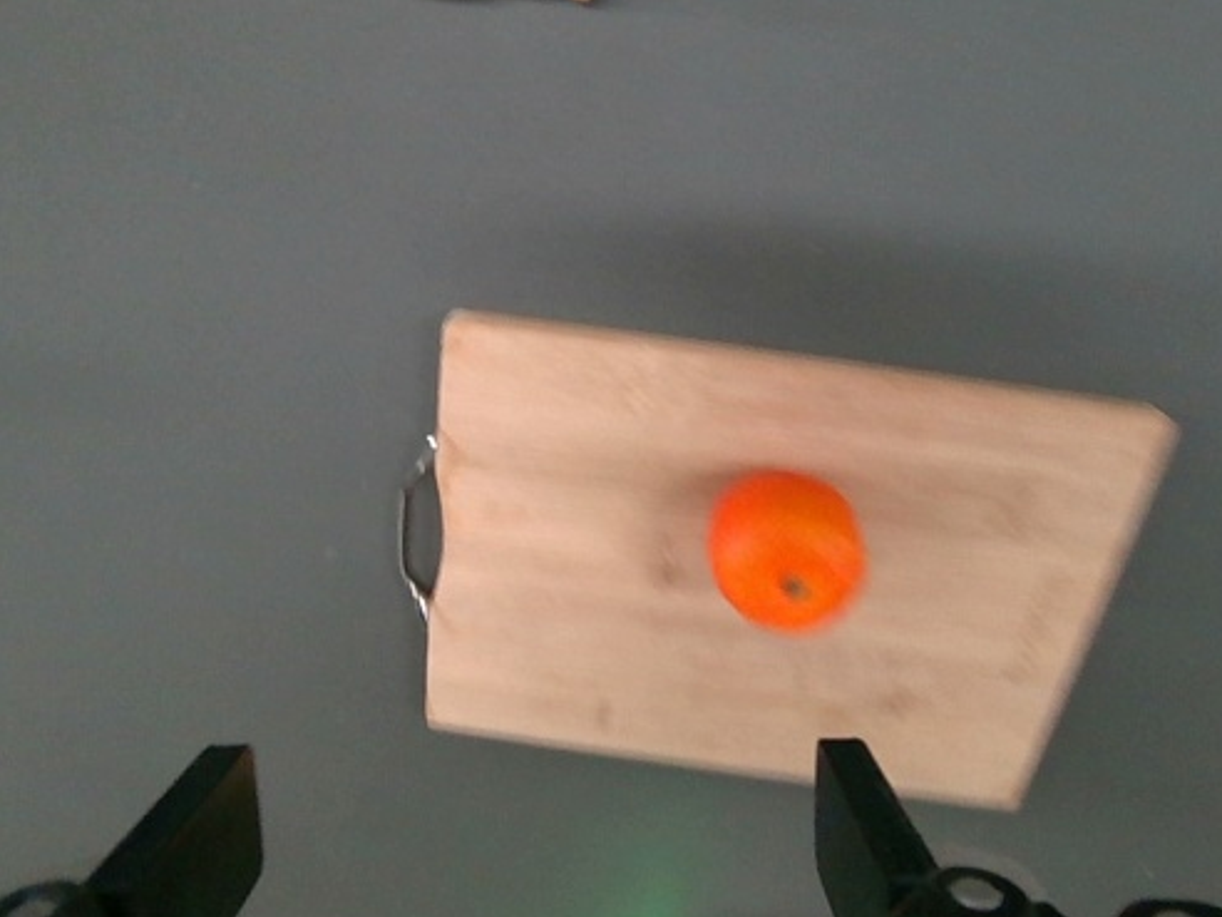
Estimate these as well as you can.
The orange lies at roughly 16.1 inches from the camera.
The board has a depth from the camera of 19.7 inches.
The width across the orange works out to 2.7 inches.
